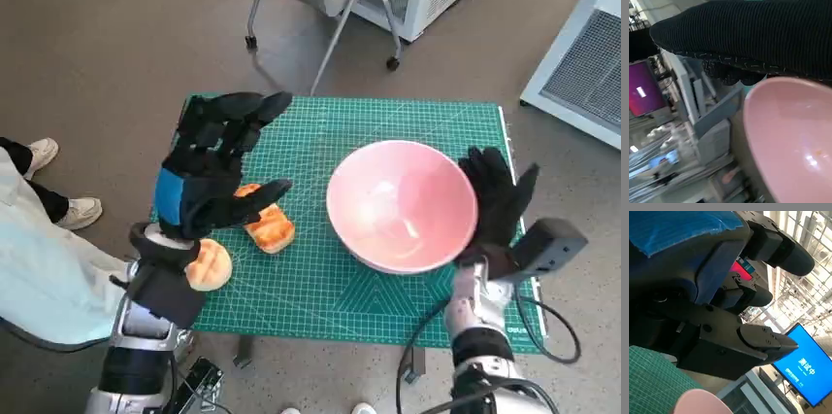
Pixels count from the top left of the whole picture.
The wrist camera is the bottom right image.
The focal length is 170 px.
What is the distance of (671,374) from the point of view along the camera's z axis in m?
0.443

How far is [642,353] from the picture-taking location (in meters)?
0.407

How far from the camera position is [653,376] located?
385mm

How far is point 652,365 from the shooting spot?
0.407 meters

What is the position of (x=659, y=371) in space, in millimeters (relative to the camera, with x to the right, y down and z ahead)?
(-172, 144, 414)

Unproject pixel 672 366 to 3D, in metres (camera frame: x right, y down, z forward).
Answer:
(-0.161, 0.152, 0.473)

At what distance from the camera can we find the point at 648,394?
1.099ft

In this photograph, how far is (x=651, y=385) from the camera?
361 mm

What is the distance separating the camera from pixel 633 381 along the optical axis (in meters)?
0.329

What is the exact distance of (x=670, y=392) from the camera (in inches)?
15.36

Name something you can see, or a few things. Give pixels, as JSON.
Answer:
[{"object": "blue screen", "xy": [809, 368]}]
